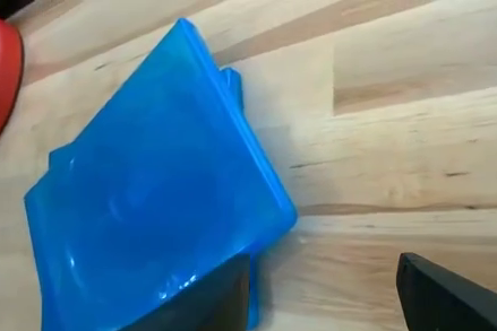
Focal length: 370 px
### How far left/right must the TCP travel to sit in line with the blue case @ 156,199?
left by 0.079 m

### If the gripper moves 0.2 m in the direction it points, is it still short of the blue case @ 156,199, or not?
nope

